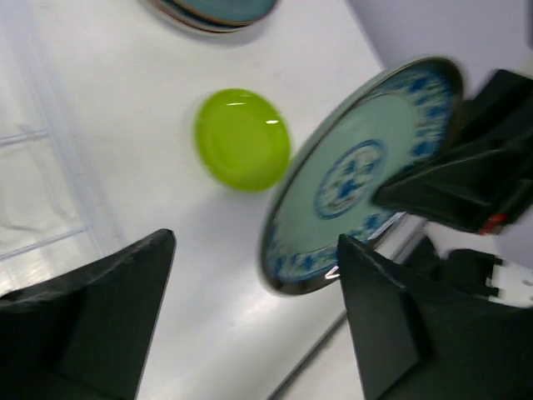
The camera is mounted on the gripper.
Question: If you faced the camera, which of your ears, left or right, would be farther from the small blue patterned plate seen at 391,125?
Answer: right

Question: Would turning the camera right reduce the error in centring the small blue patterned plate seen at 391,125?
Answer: yes

